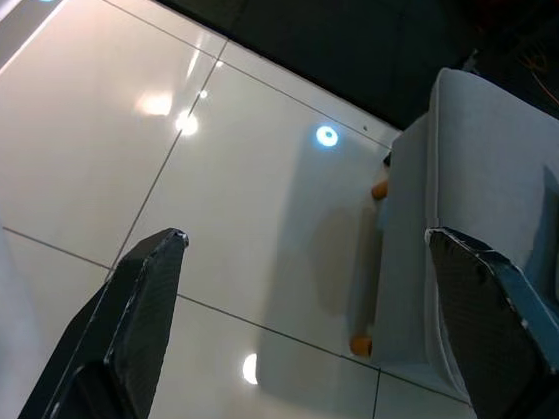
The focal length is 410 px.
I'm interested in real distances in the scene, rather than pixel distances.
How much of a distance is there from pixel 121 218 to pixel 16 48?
0.424 meters

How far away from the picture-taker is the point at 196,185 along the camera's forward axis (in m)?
0.843

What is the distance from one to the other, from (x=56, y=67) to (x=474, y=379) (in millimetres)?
960

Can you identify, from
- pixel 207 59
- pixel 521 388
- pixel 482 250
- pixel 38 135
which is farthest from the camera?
pixel 207 59

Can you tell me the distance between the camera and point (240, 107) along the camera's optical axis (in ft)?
3.225

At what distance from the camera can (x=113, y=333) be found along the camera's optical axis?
70 millimetres

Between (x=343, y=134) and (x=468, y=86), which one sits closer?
(x=468, y=86)

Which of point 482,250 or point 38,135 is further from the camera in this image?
point 38,135

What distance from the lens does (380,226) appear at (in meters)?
0.998

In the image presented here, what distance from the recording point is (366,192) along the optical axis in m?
1.028

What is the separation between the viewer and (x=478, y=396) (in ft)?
0.274

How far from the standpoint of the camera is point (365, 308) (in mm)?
883

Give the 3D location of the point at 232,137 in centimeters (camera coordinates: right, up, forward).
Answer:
(-10.8, 16.5, 93.1)

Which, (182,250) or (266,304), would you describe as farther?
(266,304)

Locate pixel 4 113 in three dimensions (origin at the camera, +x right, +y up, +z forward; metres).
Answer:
(-0.520, 0.182, 0.758)

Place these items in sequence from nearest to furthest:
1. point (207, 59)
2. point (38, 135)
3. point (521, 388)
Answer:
1. point (521, 388)
2. point (38, 135)
3. point (207, 59)

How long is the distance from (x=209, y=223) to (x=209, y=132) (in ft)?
0.727

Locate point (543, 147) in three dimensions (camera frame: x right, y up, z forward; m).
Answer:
(0.485, 0.114, 0.736)

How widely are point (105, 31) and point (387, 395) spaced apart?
1.008 metres

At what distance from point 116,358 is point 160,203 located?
0.760 metres

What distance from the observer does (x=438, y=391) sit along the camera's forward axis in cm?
87.5

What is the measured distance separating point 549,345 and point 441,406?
3.046ft

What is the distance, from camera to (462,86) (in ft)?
2.529
